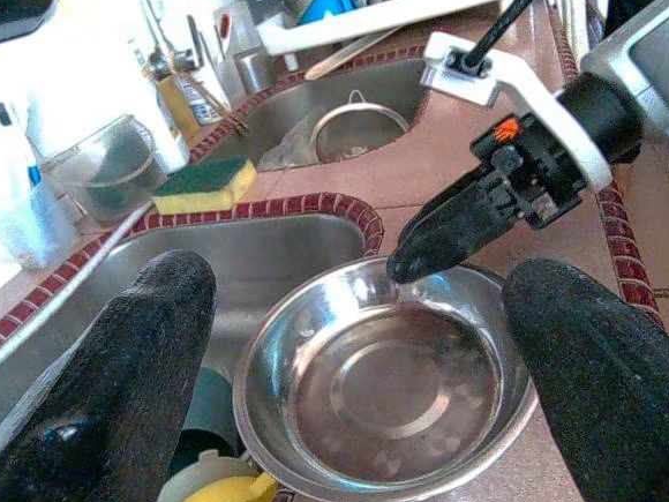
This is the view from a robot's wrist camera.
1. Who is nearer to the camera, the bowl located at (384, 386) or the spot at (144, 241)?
The bowl located at (384, 386).
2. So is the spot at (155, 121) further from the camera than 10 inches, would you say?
yes
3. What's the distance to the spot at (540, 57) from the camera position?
55.0 centimeters, roughly.
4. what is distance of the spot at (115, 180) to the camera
Somewhere near 48.4 centimeters.
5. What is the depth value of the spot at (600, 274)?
25.5 centimeters from the camera.
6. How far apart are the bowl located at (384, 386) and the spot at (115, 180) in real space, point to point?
Close to 38.0 centimeters.
